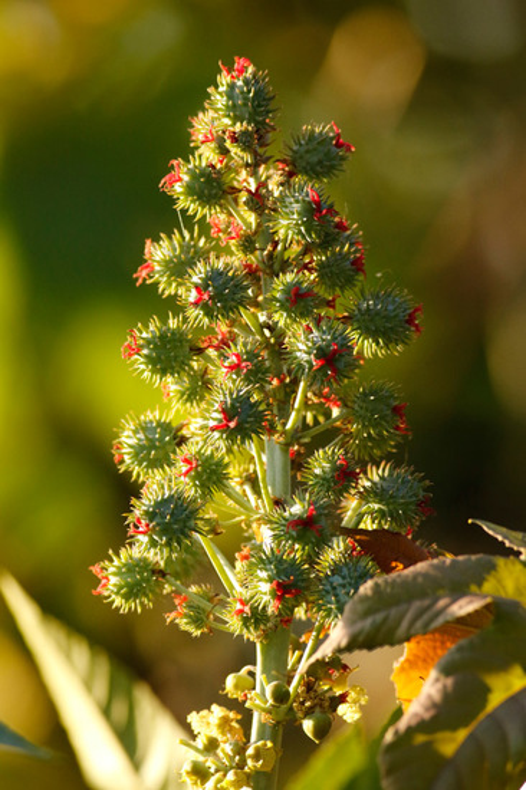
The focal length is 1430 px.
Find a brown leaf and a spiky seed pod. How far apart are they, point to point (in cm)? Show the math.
Brown leaf: pixel (431, 652), depth: about 43.0 cm
Spiky seed pod: pixel (338, 579), depth: about 45.0 cm
Difference across the image: about 3.3 cm
Depth difference = 45.0 - 43.0 = 2.0 cm
Total distance = sqrt(difference across the image^2 + depth difference^2) = sqrt(3.3^2 + 2.0^2) = 3.9 cm
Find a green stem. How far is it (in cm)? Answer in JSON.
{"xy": [305, 660], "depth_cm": 47.5}
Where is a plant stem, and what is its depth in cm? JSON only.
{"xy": [262, 473], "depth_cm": 50.7}
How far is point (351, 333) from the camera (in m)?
0.490
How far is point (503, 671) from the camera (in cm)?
38.7
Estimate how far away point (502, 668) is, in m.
0.387
